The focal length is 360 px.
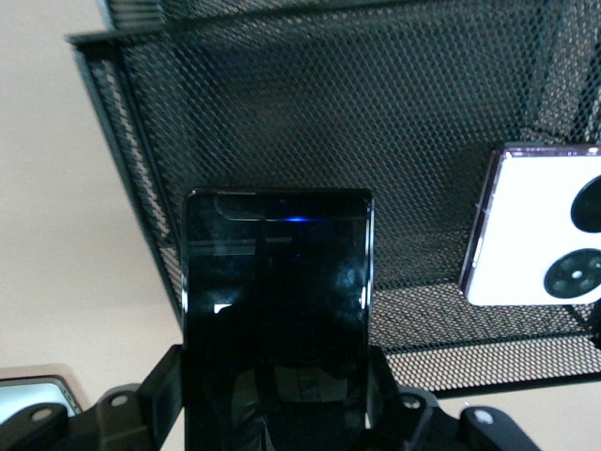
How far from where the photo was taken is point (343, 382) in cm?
13.9

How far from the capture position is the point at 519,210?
0.17 metres

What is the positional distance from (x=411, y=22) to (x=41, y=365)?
19.11 inches

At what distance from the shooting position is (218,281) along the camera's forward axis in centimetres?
13.8

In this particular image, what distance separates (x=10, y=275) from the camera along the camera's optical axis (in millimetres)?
333

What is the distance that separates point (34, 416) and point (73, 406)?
403mm

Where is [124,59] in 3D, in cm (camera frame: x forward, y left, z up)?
(12.8, 6.3, 5.9)

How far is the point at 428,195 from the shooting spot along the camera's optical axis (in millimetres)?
312

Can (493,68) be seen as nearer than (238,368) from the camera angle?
No

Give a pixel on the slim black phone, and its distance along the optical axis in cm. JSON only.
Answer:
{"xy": [277, 311], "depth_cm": 13.8}

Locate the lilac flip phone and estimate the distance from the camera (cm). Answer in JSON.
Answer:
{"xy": [535, 234], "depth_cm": 17.0}

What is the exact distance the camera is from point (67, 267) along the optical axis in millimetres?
332

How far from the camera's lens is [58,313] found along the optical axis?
0.36 meters

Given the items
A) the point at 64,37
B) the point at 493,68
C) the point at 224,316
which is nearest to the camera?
the point at 224,316

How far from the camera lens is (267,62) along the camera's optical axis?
0.25 metres

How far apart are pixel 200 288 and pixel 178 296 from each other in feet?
0.13

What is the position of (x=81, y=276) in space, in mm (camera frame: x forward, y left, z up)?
(337, 207, -46)

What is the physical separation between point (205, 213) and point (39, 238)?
0.872ft

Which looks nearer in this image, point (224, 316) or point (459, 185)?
point (224, 316)
